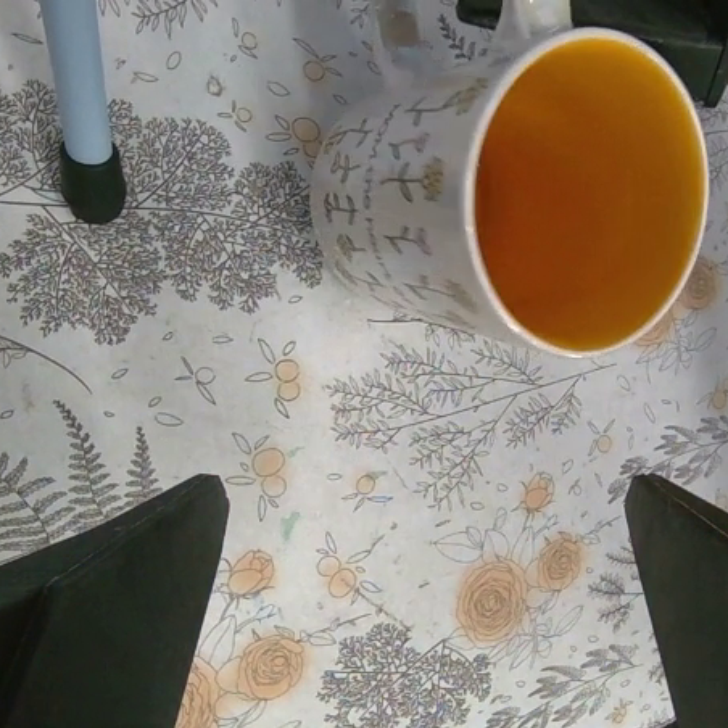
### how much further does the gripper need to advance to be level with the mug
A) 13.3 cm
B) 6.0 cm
A

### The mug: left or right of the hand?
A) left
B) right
B

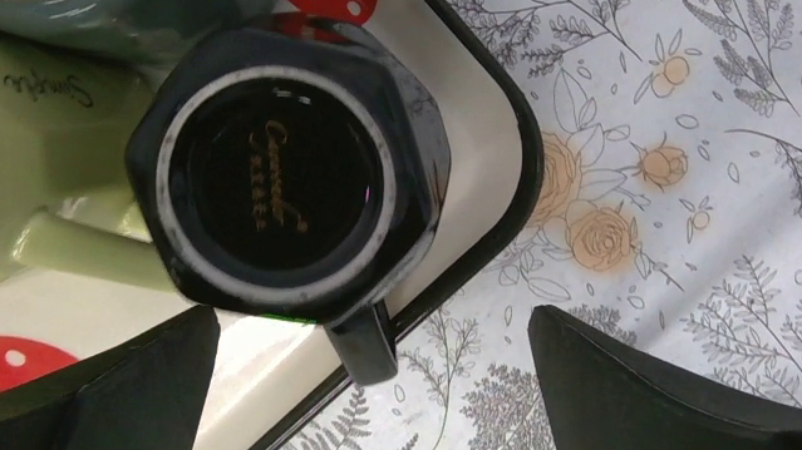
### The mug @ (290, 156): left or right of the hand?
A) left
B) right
A

